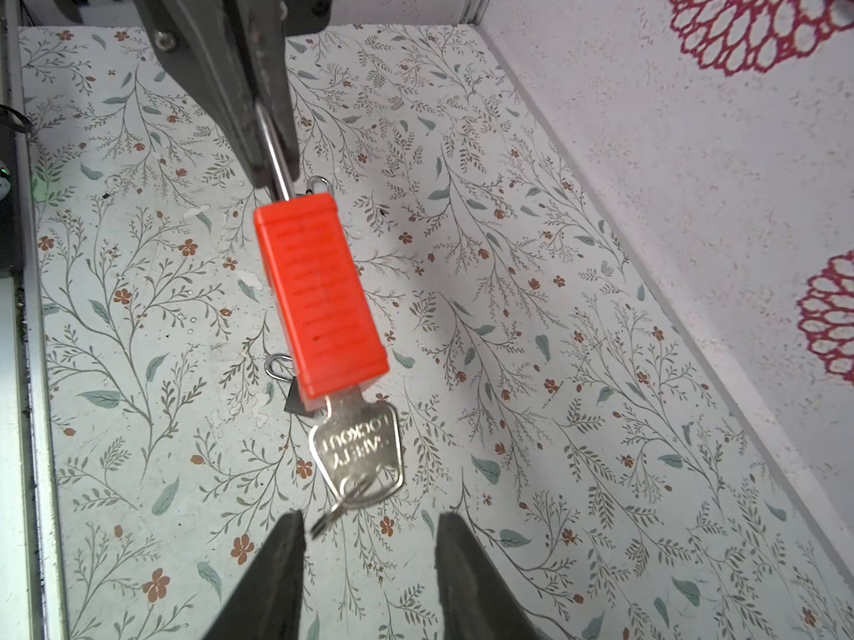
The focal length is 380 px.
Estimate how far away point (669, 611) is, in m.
0.365
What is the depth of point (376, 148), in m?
0.531
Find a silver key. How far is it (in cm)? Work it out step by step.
Pixel: (354, 442)
Endpoints: (316, 462), (402, 460)
Size in pixels = √((402 − 316)² + (462 − 460)²) = 86 px
Actual size ≈ 2.1 cm
Depth = focal length × actual size ÷ size in pixels = 380 × 2.1 ÷ 86 = 9.3 cm
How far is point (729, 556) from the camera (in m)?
0.400
